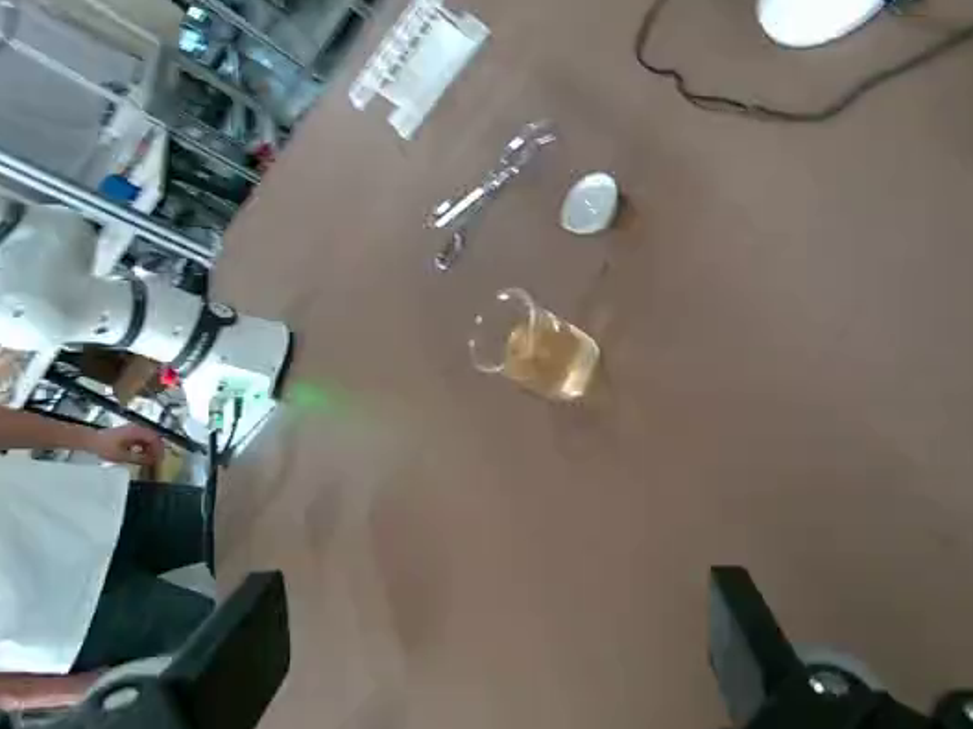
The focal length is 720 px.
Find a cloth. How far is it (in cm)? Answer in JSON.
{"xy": [34, 525], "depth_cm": 119.5}
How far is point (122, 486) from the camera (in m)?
1.316
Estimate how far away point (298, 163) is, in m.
1.516
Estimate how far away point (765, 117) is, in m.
0.640
